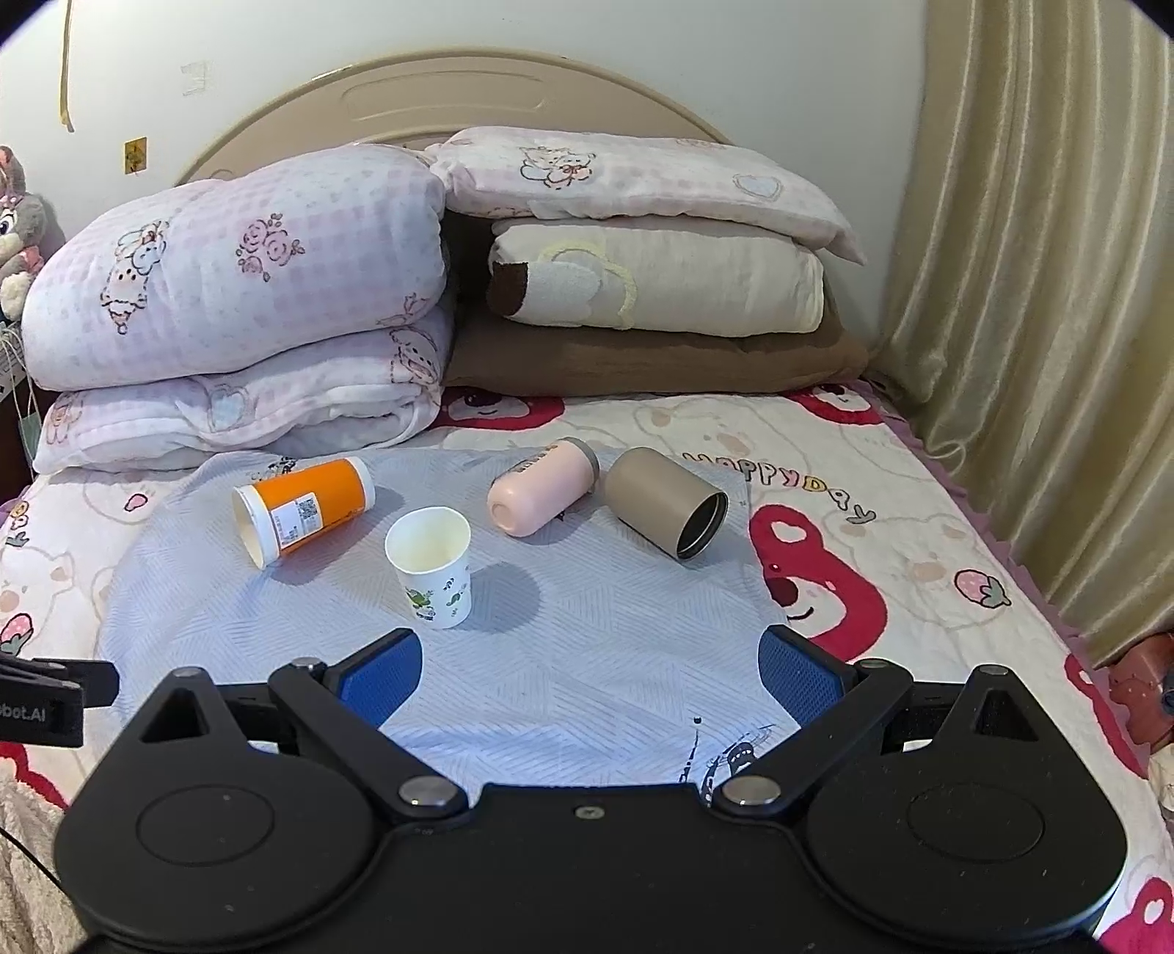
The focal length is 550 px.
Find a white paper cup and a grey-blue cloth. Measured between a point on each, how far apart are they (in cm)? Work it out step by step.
White paper cup: pixel (432, 556), depth ≈ 40.0 cm
Grey-blue cloth: pixel (587, 645), depth ≈ 43.0 cm
Offset across the image ≈ 13.8 cm
Depth offset = 43.0 − 40.0 = 3.0 cm
Straight-line distance = √(offset across the image² + depth offset²) = √(13.8² + 3.0²) = 14.1 cm
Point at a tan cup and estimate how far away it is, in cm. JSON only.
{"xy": [666, 501], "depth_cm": 48.8}
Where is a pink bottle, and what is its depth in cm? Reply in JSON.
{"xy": [542, 486], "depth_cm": 50.7}
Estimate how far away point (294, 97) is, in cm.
71.7
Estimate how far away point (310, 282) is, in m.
0.500
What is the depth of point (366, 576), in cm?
47.0
